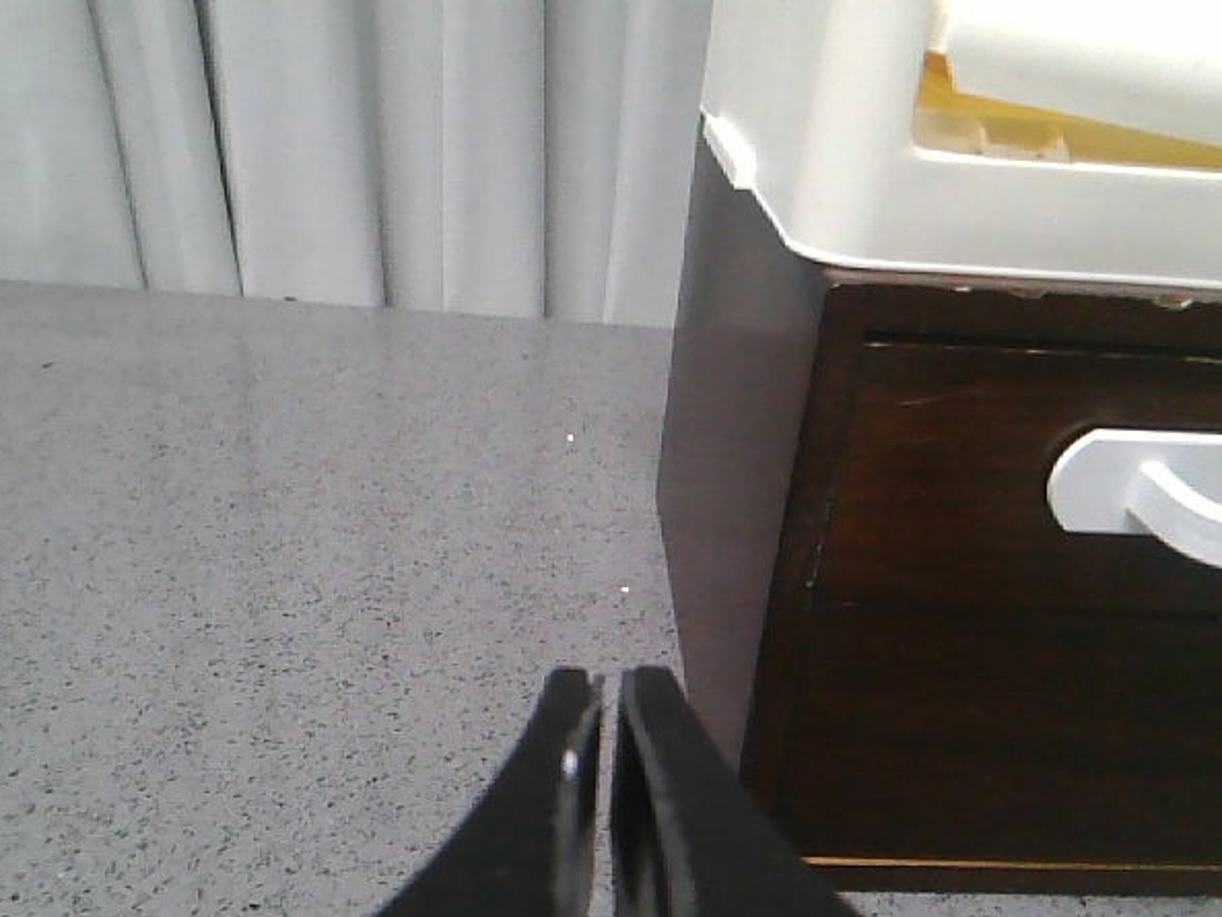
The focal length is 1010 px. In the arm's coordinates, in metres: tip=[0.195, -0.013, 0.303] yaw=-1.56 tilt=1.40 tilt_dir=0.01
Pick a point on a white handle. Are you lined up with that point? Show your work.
White handle: pixel (1117, 483)
Where the gripper would land if it went straight down: below the picture
Offset right in the picture ≈ 0.135 m
Offset up in the picture ≈ 0.139 m
Picture right, in the arm's axes = (cos(yaw), sin(yaw)) = (cos(-1.56), sin(-1.56)) = (0.011, -1.000)
Picture up, in the arm's axes = (-sin(yaw), cos(yaw)) = (1.000, 0.011)
Move = offset right × picture right + offset up × picture up = 0.135 × (0.011, -1.000) + 0.139 × (1.000, 0.011) = (0.140, -0.133) m
Target = tip + move = (0.195, -0.013) + (0.140, -0.133) = (0.335, -0.146) m
Length of the move = √(0.140² + (-0.133)²) = 0.193 m
Lined up (within 0.02 m)? 0.193 ≥ 0.02, so no
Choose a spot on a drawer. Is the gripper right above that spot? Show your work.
Drawer: pixel (938, 516)
Where the gripper would land if it went straight down: below the picture
Offset right in the picture ≈ 0.093 m
Offset up in the picture ≈ 0.141 m
Picture right, in the arm's axes = (cos(yaw), sin(yaw)) = (cos(-1.56), sin(-1.56)) = (0.011, -1.000)
Picture up, in the arm's axes = (-sin(yaw), cos(yaw)) = (1.000, 0.011)
Move = offset right × picture right + offset up × picture up = 0.093 × (0.011, -1.000) + 0.141 × (1.000, 0.011) = (0.142, -0.091) m
Target = tip + move = (0.195, -0.013) + (0.142, -0.091) = (0.337, -0.104) m
Length of the move = √(0.142² + (-0.091)²) = 0.169 m
Lined up (within 0.02 m)? 0.169 ≥ 0.02, so no
